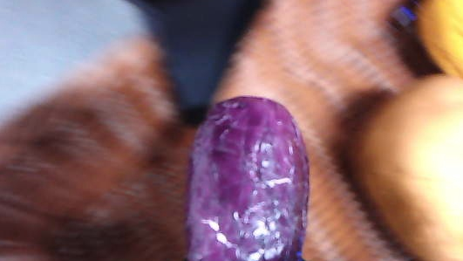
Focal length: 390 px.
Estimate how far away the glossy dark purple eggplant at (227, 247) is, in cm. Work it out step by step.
Real size ≈ 2.7 cm
Edge pixels: (188, 245), (300, 251)
Apparent size = √((300 − 188)² + (251 − 245)²) = 112 px
Depth = focal length × real size / apparent size = 390 × 2.7 / 112 = 9.4 cm
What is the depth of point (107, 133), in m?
0.168
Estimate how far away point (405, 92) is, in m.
0.164
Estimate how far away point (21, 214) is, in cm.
16.2
